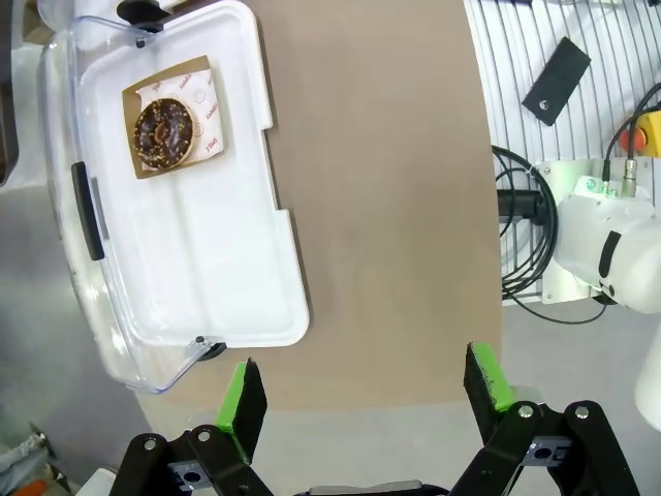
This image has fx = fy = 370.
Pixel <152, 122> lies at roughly 43 cm from the camera.
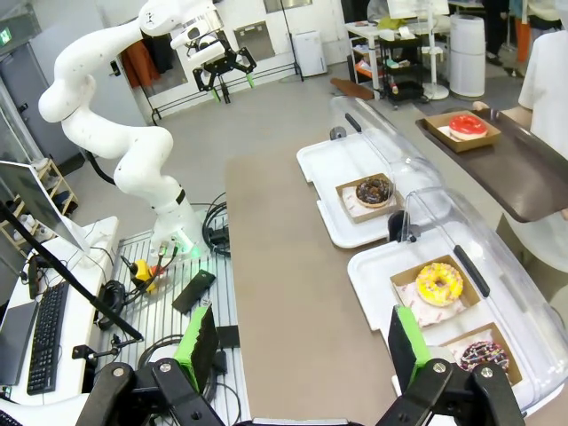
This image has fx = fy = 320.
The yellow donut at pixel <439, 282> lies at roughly 58 cm from the camera.
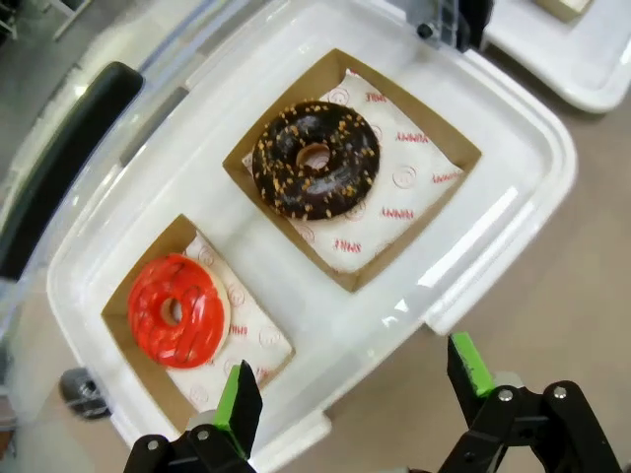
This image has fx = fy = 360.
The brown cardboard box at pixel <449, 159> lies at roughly 24 cm from the camera.
